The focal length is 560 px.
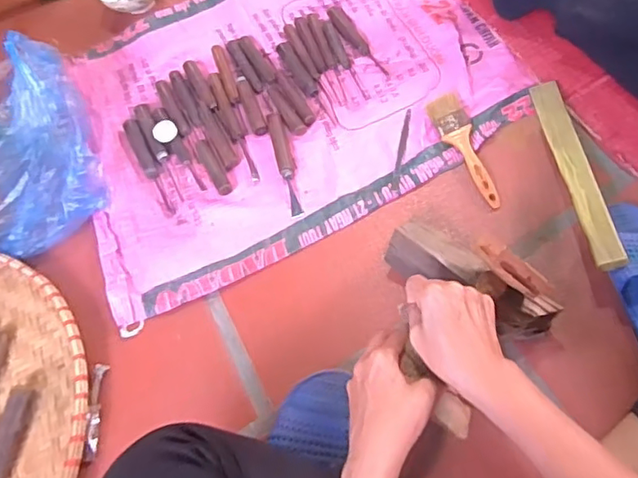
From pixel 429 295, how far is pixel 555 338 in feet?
0.68

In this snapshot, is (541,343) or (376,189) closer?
(541,343)

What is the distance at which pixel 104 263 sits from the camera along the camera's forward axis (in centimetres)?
77.1

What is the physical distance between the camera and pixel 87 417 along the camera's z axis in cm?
68.8

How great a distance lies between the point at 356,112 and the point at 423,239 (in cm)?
25.2

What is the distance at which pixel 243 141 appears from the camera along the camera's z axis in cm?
81.3

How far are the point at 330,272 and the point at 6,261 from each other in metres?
0.41

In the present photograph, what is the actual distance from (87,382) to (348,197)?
360mm

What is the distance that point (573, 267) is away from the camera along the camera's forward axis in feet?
2.12

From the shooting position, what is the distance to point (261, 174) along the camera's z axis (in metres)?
0.79

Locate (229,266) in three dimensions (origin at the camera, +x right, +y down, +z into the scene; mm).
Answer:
(-105, 28, 737)

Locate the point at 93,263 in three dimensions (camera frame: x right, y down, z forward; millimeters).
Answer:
(-279, 23, 777)

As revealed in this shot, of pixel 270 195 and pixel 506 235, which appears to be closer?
pixel 506 235

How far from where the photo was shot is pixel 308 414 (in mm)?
625

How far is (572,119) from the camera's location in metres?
0.71

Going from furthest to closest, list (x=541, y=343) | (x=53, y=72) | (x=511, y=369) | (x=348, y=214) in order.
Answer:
(x=53, y=72) > (x=348, y=214) > (x=541, y=343) > (x=511, y=369)

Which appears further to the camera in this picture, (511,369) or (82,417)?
(82,417)

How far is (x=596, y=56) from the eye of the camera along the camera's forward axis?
2.329 ft

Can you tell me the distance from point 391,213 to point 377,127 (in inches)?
5.49

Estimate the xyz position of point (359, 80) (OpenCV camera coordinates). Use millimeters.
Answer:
(62, -241, 819)

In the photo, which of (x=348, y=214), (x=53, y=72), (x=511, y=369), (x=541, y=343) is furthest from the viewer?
(x=53, y=72)

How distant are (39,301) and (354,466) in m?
0.48

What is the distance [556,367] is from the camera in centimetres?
61.2
